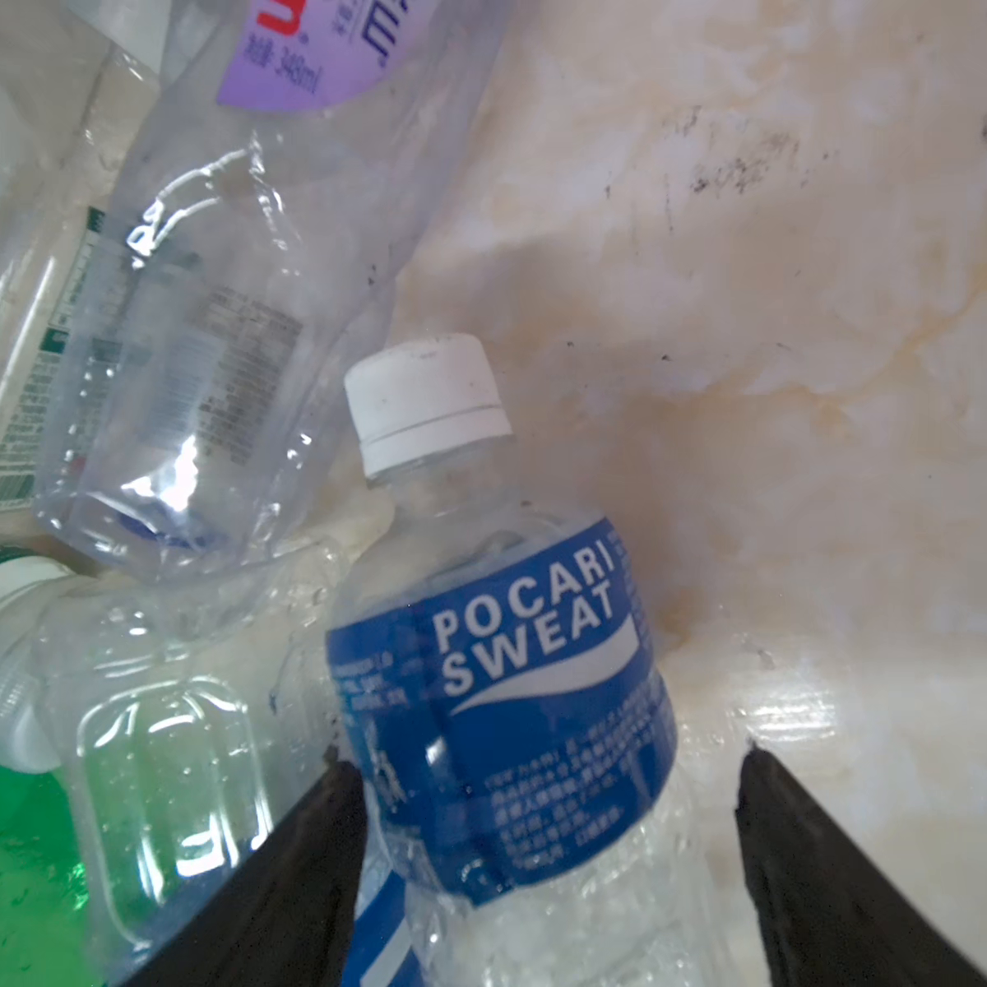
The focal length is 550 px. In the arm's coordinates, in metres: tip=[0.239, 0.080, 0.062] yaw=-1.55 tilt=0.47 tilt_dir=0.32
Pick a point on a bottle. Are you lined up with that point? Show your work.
Bottle: at (487, 639)
Where the gripper would land: (557, 790)
Error right in the image ≈ -0.011 m
Error up in the image ≈ 0.024 m
Image right, in the arm's axes = (cos(yaw), sin(yaw)) = (cos(-1.55), sin(-1.55)) = (0.021, -1.000)
Image up, in the arm's axes = (-sin(yaw), cos(yaw)) = (1.000, 0.021)
Move = error right * image right + error up * image up = -0.011 * (0.021, -1.000) + 0.024 * (1.000, 0.021) = (0.024, 0.012) m
New position = tip + move = (0.239, 0.080) + (0.024, 0.012) = (0.263, 0.092) m
Length of the move = sqrt(0.024^2 + 0.012^2) = 0.027 m
Lined up (within 0.02 m)? 0.027 >= 0.02, so no
